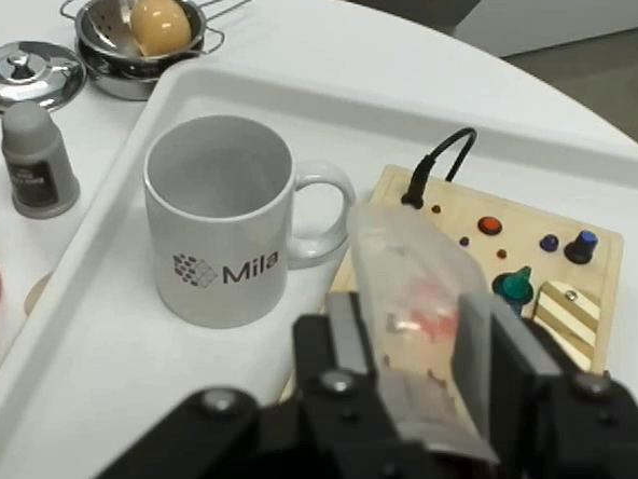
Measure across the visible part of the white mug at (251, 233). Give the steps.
Actual span: about 11.6 cm
Edges: (239, 117), (261, 317)
Span in pixels = sqrt((261 - 239)^2 + (317 - 117)^2) = 201 px
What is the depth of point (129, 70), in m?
0.606
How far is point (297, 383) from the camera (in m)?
0.132
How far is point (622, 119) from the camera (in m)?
2.126
